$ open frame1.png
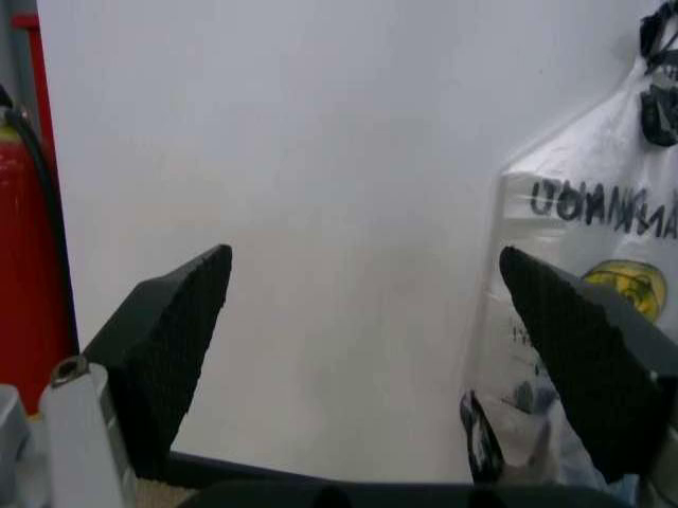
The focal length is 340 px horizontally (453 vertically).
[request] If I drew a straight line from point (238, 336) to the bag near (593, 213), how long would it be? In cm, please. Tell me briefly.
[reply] About 50.7 centimeters apart.
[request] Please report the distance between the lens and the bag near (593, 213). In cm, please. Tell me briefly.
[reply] About 42.5 centimeters from the camera.
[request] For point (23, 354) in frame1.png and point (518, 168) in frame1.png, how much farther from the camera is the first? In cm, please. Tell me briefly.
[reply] It's 11.2 centimeters deeper.
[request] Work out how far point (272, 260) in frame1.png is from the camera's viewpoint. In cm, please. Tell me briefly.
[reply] Somewhere near 51.1 centimeters.
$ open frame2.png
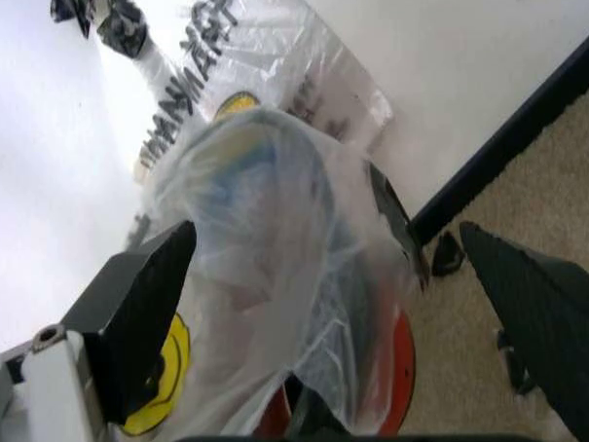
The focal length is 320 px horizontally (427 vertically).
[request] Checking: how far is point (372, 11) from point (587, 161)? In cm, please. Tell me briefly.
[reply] That's roughly 30.9 centimeters.
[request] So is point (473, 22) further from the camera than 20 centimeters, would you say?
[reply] Yes.
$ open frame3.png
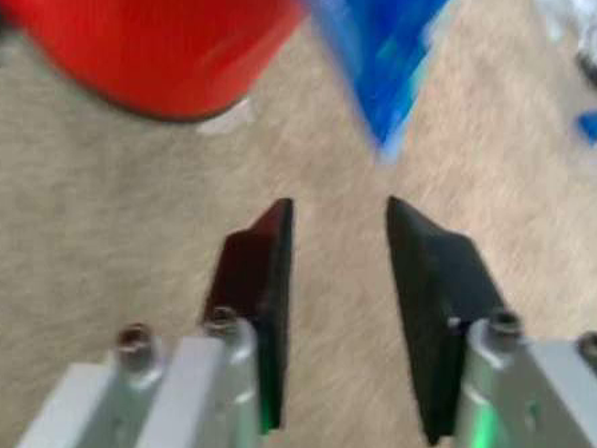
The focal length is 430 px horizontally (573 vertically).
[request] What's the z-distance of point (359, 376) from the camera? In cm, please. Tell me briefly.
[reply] Point (359, 376) sits about 37.6 centimeters away.
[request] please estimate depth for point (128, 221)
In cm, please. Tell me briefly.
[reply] Its depth is about 34.3 centimeters.
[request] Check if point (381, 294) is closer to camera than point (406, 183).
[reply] Yes.
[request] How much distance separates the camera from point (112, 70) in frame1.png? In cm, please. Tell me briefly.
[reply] It's roughly 47.3 centimeters from the lens.
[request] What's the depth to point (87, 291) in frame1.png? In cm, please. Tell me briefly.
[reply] Looks like 55.1 centimeters.
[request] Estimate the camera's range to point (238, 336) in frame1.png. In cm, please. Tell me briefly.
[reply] That's 54.2 centimeters.
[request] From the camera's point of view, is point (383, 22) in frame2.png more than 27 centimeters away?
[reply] Yes.
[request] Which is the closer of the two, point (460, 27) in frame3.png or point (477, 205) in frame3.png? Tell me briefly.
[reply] Point (477, 205) in frame3.png, it seems.
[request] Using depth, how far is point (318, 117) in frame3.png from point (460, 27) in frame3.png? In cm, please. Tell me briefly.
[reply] ~30.4 centimeters
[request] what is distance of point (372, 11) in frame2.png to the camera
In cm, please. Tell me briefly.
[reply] About 40.0 centimeters from the camera.
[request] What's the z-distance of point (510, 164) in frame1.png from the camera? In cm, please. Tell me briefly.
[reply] About 44.8 centimeters.
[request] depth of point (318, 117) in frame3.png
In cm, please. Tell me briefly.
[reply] Point (318, 117) in frame3.png sits about 46.3 centimeters away.
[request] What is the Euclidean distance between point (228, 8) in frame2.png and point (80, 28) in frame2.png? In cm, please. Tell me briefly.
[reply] approx 20.5 centimeters
